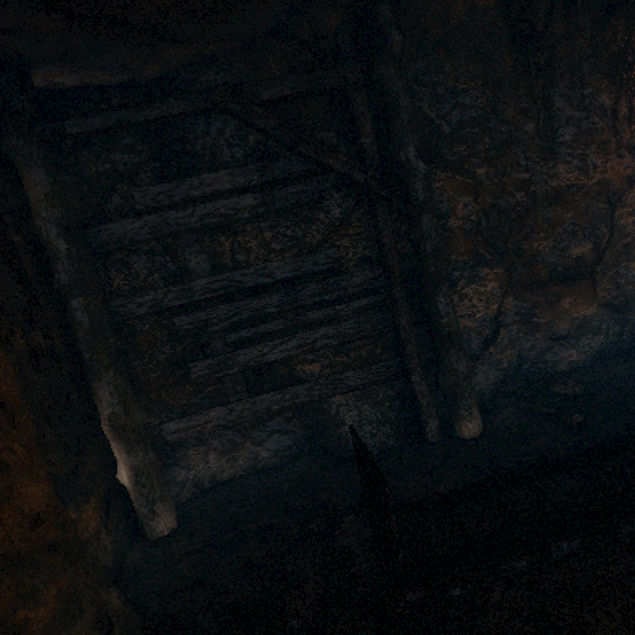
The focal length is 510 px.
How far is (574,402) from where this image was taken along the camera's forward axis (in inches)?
228

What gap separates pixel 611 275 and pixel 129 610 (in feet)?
21.7

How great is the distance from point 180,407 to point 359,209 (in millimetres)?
3072

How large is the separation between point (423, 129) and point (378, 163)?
1010mm

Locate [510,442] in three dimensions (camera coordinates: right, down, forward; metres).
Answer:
(2.05, 1.33, 5.22)

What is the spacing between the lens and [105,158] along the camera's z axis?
5.68 m

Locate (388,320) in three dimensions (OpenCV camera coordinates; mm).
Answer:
(800, 44, 5604)

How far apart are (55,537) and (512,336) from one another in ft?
18.0

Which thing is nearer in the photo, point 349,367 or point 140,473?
point 140,473

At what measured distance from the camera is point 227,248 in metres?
5.64

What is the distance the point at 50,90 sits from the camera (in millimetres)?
5574

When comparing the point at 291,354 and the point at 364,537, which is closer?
the point at 364,537

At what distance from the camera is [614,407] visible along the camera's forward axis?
534 cm

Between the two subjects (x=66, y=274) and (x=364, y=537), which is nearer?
(x=364, y=537)

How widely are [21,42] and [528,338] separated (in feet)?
20.6

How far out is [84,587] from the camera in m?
3.23

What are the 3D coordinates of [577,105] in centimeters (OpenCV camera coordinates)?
(306, -247, 585)

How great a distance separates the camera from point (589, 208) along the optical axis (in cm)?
611

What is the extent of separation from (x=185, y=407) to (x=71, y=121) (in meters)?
3.13

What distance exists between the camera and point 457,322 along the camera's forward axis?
17.9ft

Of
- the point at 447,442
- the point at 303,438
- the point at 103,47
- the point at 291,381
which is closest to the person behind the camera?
the point at 103,47

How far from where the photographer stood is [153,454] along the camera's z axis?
5.30 metres

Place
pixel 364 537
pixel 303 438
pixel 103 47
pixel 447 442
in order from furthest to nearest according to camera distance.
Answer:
1. pixel 303 438
2. pixel 447 442
3. pixel 103 47
4. pixel 364 537
